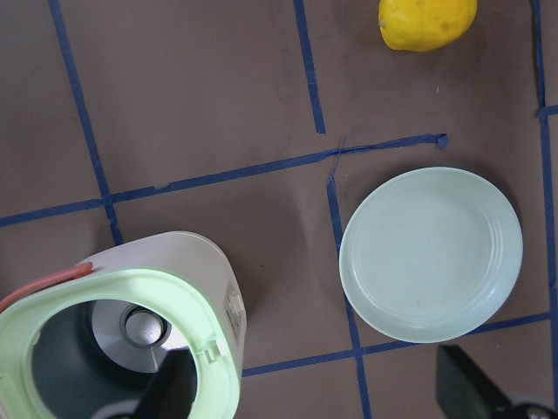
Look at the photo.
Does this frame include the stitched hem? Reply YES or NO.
NO.
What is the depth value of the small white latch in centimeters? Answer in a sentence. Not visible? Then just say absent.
It's 29.8 cm away.
